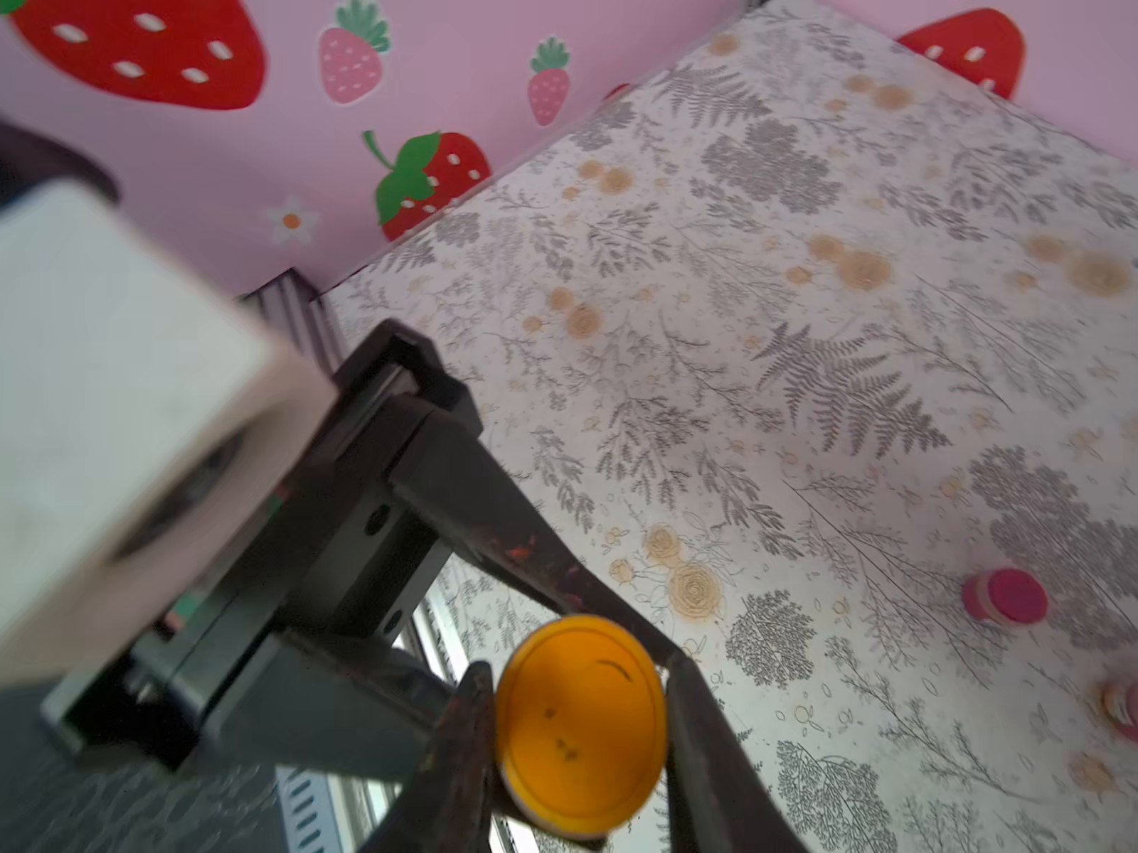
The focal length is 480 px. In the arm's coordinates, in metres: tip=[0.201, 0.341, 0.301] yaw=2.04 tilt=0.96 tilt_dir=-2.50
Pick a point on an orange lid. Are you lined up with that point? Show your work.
Orange lid: at (582, 727)
Where the gripper would land, going straight down: (579, 691)
Gap right in the image: about 0.003 m
Gap up in the image: about -0.005 m
Image right, in the arm's axes = (cos(yaw), sin(yaw)) = (cos(2.04), sin(2.04)) = (-0.452, 0.892)
Image up, in the arm's axes = (-sin(yaw), cos(yaw)) = (-0.892, -0.452)
Move = gap right * image right + gap up * image up = 0.003 * (-0.452, 0.892) + (-0.005) * (-0.892, -0.452) = (0.003, 0.005) m
Goal = tip + move = (0.201, 0.341) + (0.003, 0.005) = (0.204, 0.346) m
Length of the move = sqrt(0.003^2 + 0.005^2) = 0.006 m
Lined up (within 0.02 m)? 0.006 < 0.02, so yes
